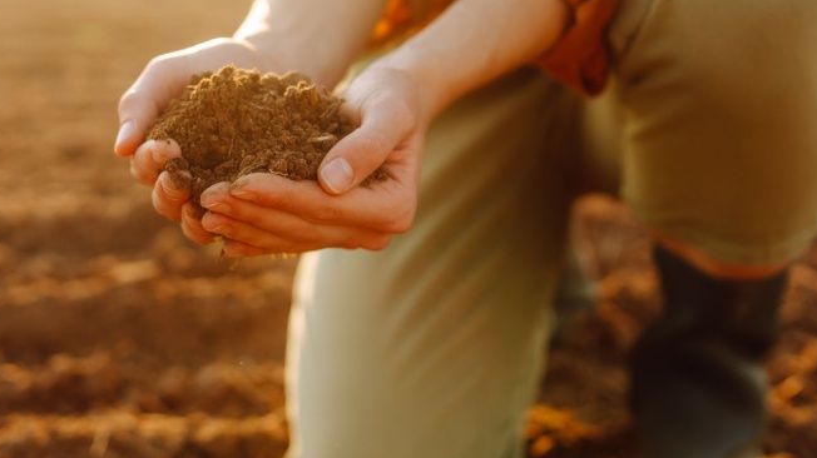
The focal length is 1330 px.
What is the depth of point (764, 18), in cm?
77.8
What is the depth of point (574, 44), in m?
0.837
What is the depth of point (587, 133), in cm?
97.9
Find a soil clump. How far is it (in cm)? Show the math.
Position in the image: (249, 127)
Opposite edges: (149, 135), (351, 120)
Size in pixels = √((351 − 149)² + (135 − 120)²) = 203 px
True size ≈ 11.0 cm
Depth = focal length × true size ÷ size in pixels = 1330 × 11.0 ÷ 203 = 72.1 cm
